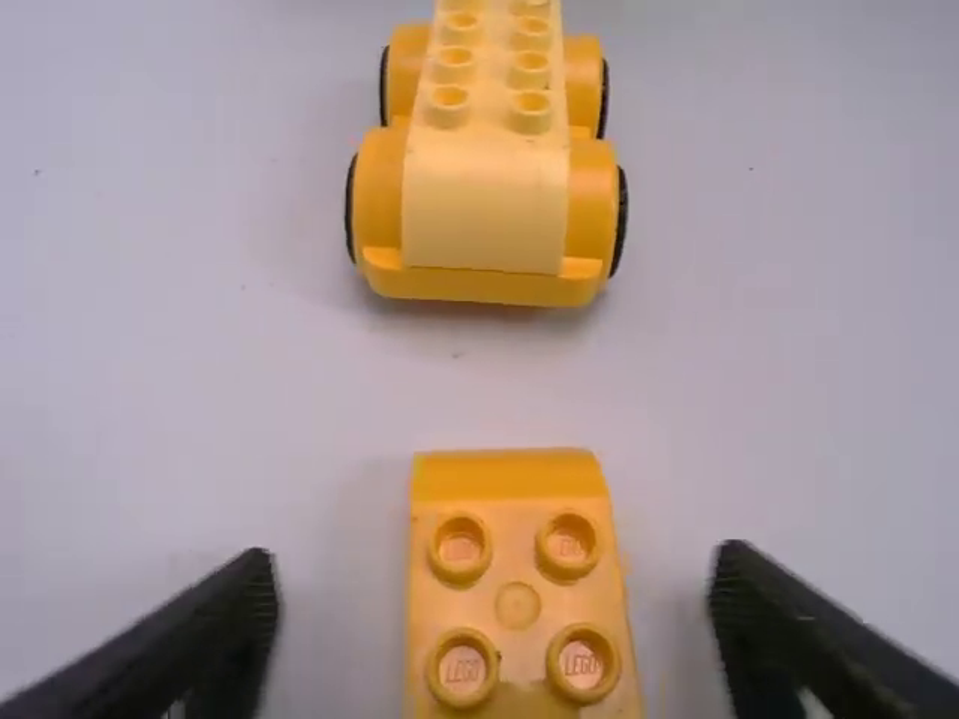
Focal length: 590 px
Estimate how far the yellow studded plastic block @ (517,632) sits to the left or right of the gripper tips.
right: 3 millimetres
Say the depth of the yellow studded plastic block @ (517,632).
81 millimetres
